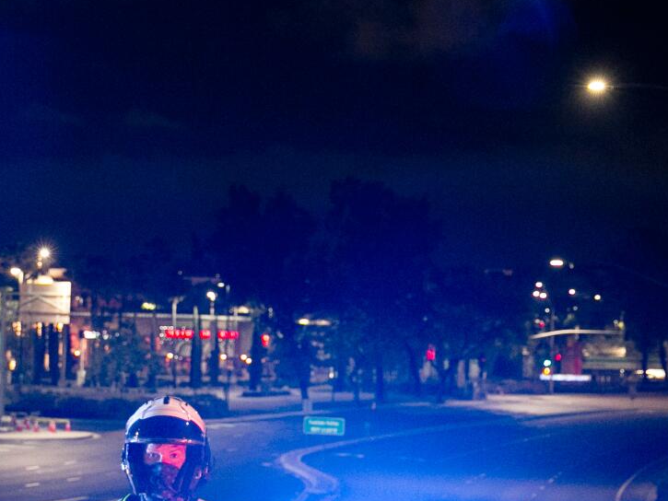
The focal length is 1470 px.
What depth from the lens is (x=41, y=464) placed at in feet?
160

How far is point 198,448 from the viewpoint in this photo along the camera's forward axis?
527cm

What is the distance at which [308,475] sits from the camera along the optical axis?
1850 inches

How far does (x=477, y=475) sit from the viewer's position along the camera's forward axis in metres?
55.9

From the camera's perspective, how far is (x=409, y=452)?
2700 inches

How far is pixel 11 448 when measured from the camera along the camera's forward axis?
5898 cm

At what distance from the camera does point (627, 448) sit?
76.8m

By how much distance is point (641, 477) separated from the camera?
5958 centimetres

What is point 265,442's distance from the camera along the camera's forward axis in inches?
2660
